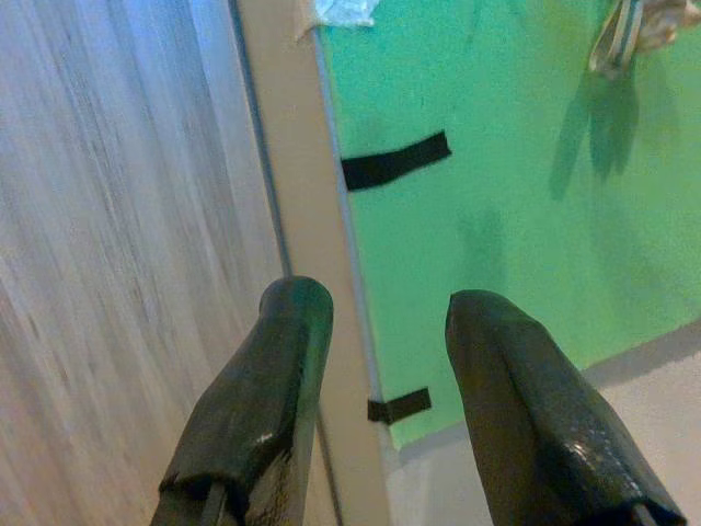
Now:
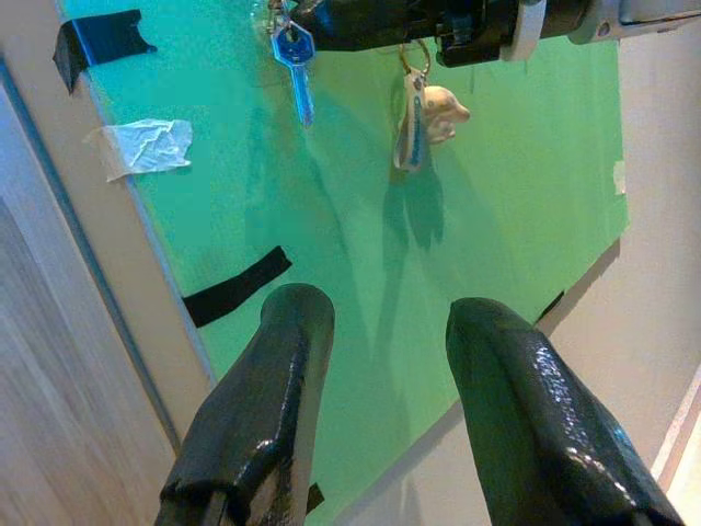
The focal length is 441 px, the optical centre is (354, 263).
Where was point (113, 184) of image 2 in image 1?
[300, 42]
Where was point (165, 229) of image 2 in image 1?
[339, 86]
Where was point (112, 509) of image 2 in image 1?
hidden
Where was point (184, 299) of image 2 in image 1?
[342, 161]
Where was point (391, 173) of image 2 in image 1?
[583, 75]
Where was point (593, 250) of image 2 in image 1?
out of view
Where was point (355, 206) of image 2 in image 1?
[532, 104]
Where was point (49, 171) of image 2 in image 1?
[243, 54]
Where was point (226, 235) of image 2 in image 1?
[394, 105]
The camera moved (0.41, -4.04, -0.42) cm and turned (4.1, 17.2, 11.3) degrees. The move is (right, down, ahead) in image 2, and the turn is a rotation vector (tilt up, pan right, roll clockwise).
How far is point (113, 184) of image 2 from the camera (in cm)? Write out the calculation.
In image 1: (300, 42)
Lens distortion: small
Corrected for the turn = (300, 42) rotated by (-4.1, -17.2, -11.3) degrees = (117, 89)
Disparity in y = 89 - 184 = -95 px
Pixels from centre = 89 - 263 = -174 px
Depth = (focal length · move down - pixels from centre · move ahead) / disparity = (441 · (-4.04) - (-174) · (-0.42)) / (-95) = (-1781.64 - 73.08) / (-95) = -1854.72 / (-95) = 19.5 cm
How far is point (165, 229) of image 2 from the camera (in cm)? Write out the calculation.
In image 1: (339, 86)
Lens distortion: small
Corrected for the turn = (339, 86) rotated by (-4.1, -17.2, -11.3) degrees = (170, 131)
Disparity in y = 131 - 229 = -98 px
Pixels from centre = 131 - 263 = -132 px
Depth = (focal length · move down - pixels from centre · move ahead) / disparity = (441 · (-4.04) - (-132) · (-0.42)) / (-98) = (-1781.64 - 55.44) / (-98) = -1837.08 / (-98) = 18.7 cm
